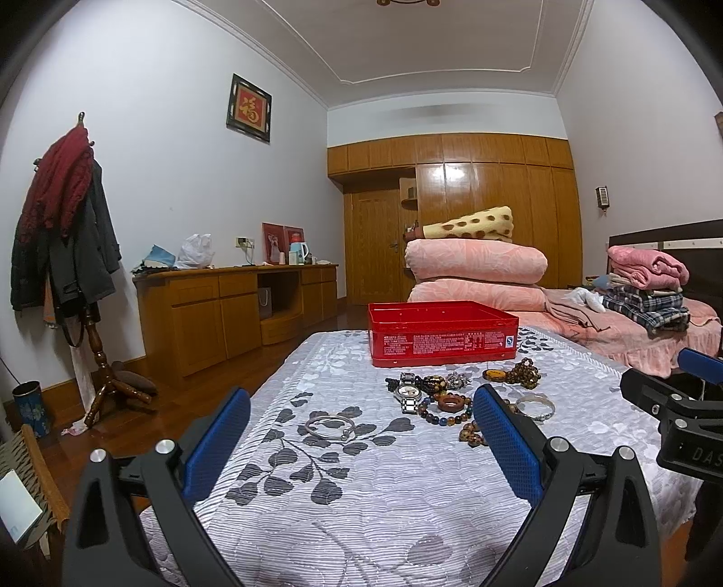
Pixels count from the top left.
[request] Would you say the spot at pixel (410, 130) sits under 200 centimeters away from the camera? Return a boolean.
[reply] false
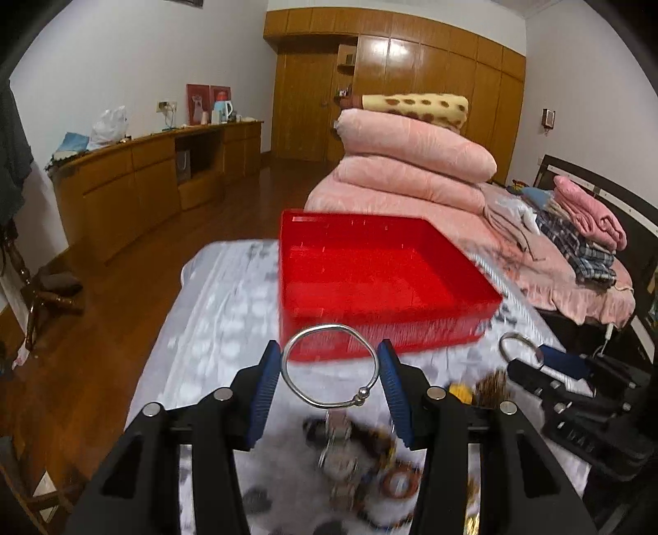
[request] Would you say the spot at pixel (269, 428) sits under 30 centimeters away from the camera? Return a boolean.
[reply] true
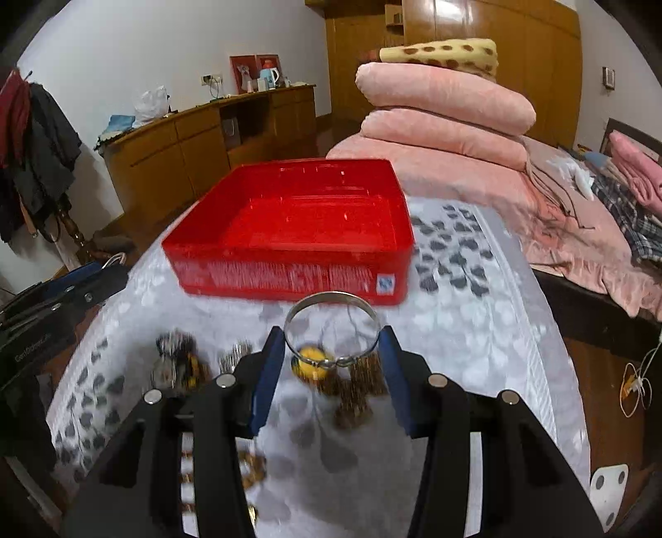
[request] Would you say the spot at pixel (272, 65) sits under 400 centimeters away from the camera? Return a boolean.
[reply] true
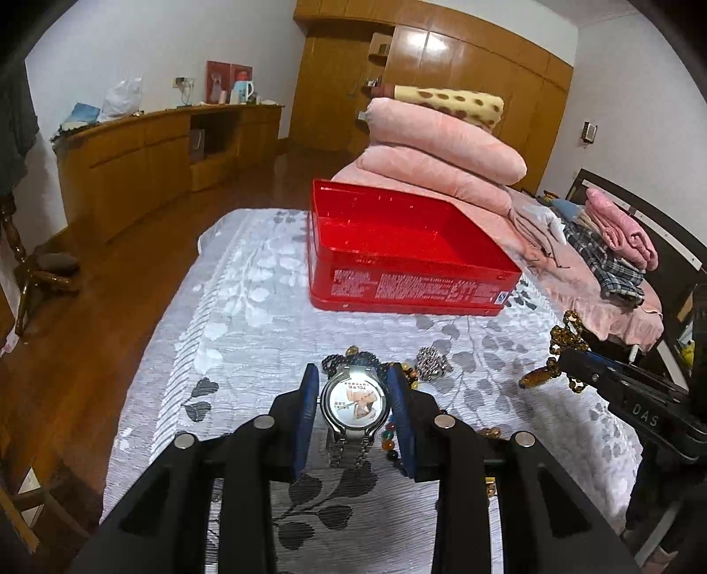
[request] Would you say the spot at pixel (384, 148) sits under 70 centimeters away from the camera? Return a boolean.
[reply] false
